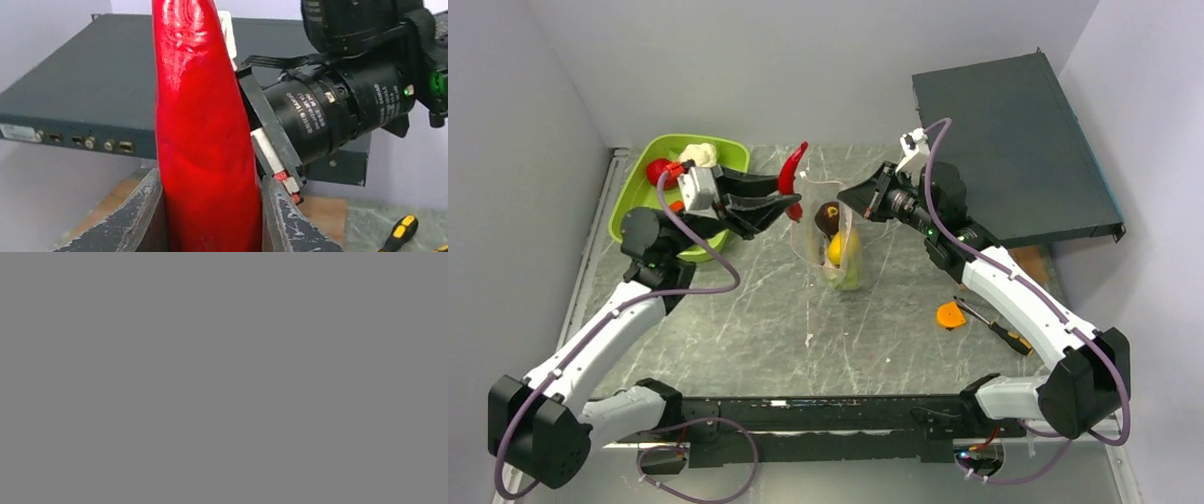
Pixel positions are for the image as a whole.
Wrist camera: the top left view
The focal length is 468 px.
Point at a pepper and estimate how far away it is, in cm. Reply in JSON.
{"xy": [205, 140], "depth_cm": 11.8}
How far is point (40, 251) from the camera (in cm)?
75.6
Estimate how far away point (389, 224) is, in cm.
75.8
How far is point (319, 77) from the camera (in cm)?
30.3
